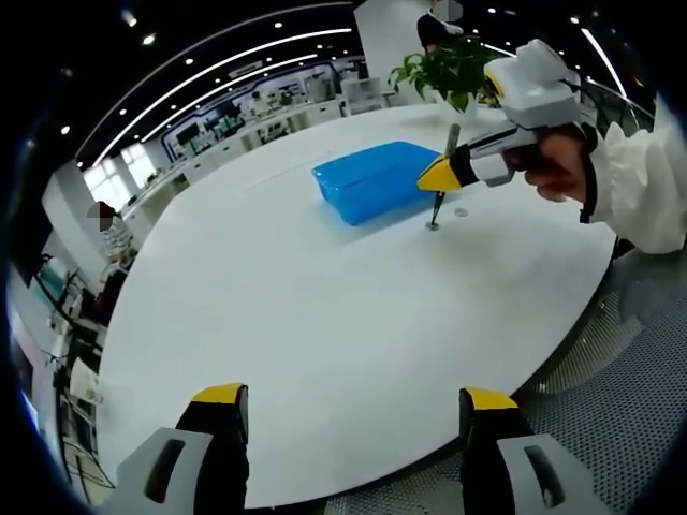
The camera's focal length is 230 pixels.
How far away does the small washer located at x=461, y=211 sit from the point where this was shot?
26.0 centimetres

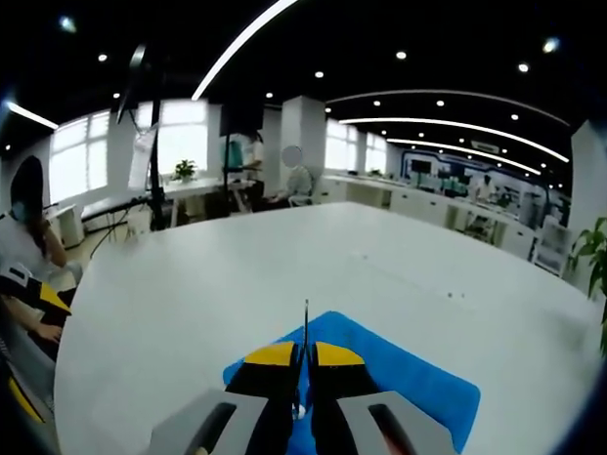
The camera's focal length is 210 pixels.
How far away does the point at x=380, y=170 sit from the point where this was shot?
569.2 centimetres

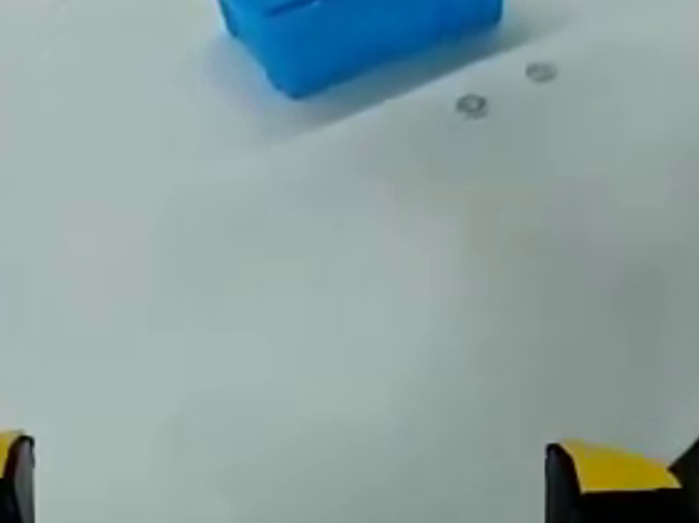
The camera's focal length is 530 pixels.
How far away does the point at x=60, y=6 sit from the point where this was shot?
41.3 centimetres

